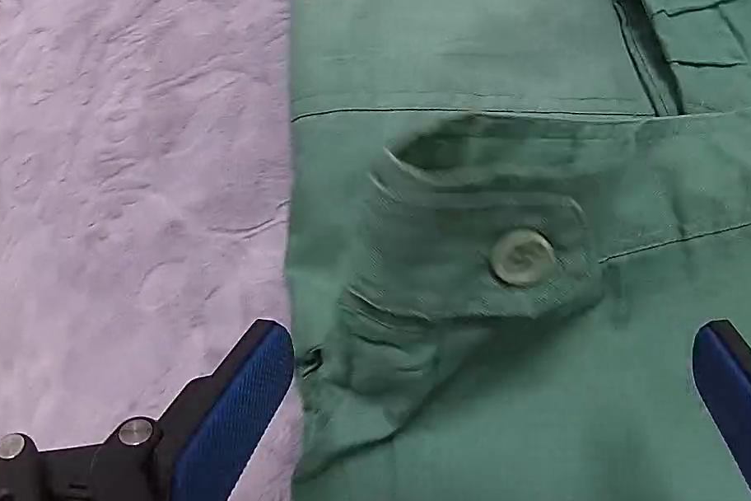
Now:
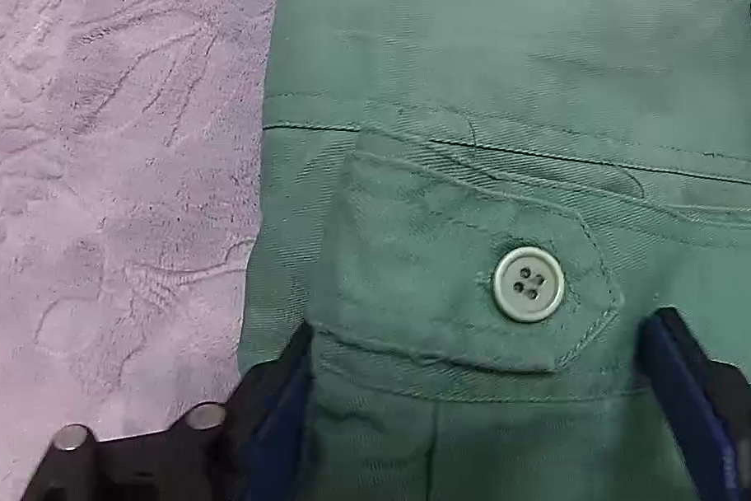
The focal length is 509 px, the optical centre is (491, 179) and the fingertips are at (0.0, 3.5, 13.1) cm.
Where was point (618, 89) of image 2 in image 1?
[510, 65]
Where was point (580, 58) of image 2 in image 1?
[480, 50]
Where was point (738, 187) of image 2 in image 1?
[612, 117]
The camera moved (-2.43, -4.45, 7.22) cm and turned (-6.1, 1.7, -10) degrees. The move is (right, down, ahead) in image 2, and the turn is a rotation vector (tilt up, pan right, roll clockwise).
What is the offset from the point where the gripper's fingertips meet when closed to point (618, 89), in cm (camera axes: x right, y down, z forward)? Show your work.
In image 1: (510, 65)
Lens distortion: small
Corrected for the turn = (510, 65) rotated by (6.1, -1.7, 10) degrees = (520, 11)
Disparity in x = 520 - 618 = -98 px
Pixels from centre = 520 - 491 = 29 px
Depth = (focal length * move right - pixels from centre * move ahead) / disparity = (509 * (-2.43) - 29 * 7.22) / (-98) = (-1236.87 - 209.38) / (-98) = -1446.25 / (-98) = 14.8 cm
Right of the camera = (x - centre x) * depth / focal length = (618 - 491) * 14.8 / 509 = 3.7 cm
Down from the camera = (y - centre y) * depth / focal length = (89 - 179) * 14.8 / 509 = -2.6 cm
From the fingertips = (right, down, depth) - fingertips = (3.7, -2.6, 14.8) - (0.0, 3.5, 13.1) = (3.7, -6.1, 1.7) cm
Between the fingers? no
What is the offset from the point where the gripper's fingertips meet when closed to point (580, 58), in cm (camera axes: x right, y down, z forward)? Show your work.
In image 1: (480, 50)
Lens distortion: small
Corrected for the turn = (480, 50) rotated by (6.1, -1.7, 10) degrees = (492, -11)
Disparity in x = 492 - 580 = -88 px
Pixels from centre = 492 - 491 = 1 px
Depth = (focal length * move right - pixels from centre * move ahead) / disparity = (509 * (-2.43) - 1 * 7.22) / (-88) = (-1236.87 - 7.22) / (-88) = -1244.09 / (-88) = 14.1 cm
Right of the camera ≈ 2.6 cm
Down from the camera ≈ -3.5 cm
From the fingertips = (right, down, depth) - fingertips = (2.6, -3.5, 14.1) - (0.0, 3.5, 13.1) = (2.6, -7.0, 1.0) cm
Between the fingers? no
